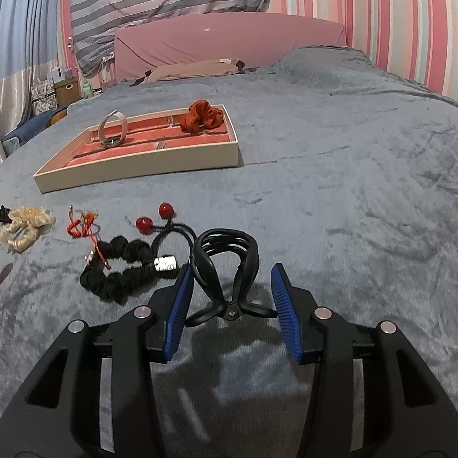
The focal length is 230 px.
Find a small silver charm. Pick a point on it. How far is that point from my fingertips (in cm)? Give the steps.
Where the fingertips would meet: pixel (231, 276), depth ≈ 12.9 cm
Small silver charm: pixel (165, 265), depth ≈ 16.3 cm
Ahead = object depth − fingertip depth = 16.3 − 12.9 = 3.4 cm
Right of the fingertips ≈ -4.9 cm
Down from the fingertips ≈ 0.2 cm
Total distance = √(ahead² + right² + down²) = √(3.4² + (-4.9)² + 0.2²) = 6.0 cm
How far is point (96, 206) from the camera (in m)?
0.240
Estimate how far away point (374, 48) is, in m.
1.051
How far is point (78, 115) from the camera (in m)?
0.756
